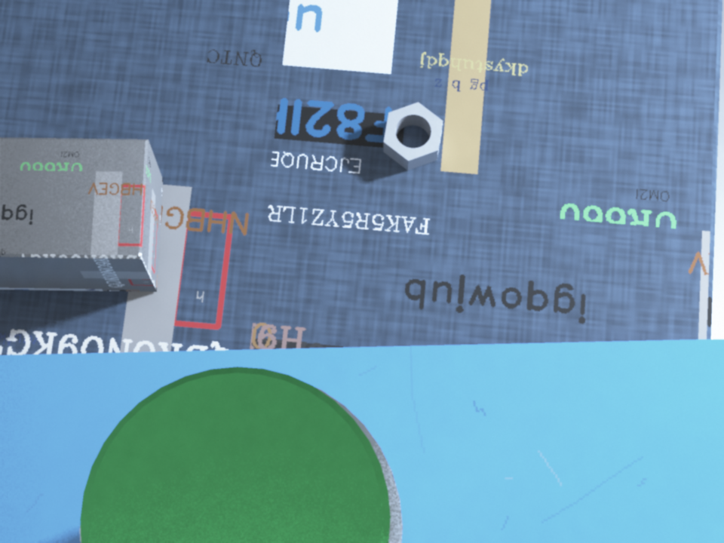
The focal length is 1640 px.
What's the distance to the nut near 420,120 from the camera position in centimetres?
57.7 cm.

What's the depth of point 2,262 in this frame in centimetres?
53.5 cm.

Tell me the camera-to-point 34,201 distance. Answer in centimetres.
53.3 cm.

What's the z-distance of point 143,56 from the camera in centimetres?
59.1 cm.

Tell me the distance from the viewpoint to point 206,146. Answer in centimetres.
58.1 cm.

